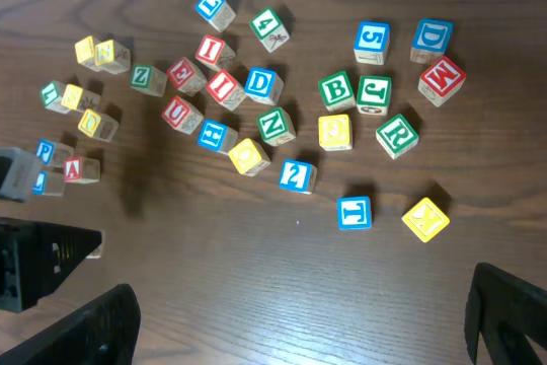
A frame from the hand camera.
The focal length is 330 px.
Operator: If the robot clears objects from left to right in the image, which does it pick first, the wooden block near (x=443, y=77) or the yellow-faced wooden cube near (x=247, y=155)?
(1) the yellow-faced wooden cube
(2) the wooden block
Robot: (1)
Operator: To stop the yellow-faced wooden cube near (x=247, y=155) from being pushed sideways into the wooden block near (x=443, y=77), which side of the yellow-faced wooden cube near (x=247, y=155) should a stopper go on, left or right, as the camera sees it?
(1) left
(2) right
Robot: (2)
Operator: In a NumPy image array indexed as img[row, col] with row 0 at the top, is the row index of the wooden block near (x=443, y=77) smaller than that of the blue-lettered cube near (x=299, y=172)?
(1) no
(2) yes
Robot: (2)
